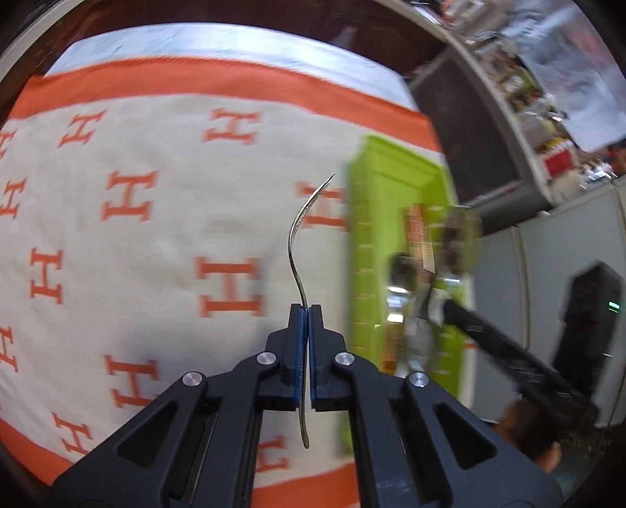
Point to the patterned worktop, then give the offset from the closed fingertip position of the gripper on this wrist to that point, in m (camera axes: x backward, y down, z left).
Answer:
(157, 219), offset (-0.027, -0.055, 0.114)

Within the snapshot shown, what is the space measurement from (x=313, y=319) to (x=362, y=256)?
97mm

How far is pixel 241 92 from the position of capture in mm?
213

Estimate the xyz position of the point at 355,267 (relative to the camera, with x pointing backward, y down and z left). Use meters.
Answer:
(-0.202, 0.018, -0.041)

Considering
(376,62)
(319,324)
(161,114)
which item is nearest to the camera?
(319,324)

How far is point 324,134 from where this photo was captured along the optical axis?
238mm

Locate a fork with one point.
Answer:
(292, 235)

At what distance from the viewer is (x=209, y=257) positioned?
16.7 cm

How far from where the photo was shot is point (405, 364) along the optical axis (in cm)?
18.7

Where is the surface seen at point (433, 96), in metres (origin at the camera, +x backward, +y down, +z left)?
(-0.638, -0.525, -0.444)

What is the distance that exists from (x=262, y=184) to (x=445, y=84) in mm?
806

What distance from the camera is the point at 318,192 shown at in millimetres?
211

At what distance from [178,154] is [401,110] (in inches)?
12.53

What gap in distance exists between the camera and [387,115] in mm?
294

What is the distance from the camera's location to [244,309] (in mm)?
168

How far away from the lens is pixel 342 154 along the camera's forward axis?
24.0 centimetres

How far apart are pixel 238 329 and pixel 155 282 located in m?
0.070

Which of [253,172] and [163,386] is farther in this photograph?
[253,172]

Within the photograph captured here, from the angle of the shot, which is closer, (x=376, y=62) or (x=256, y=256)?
(x=256, y=256)
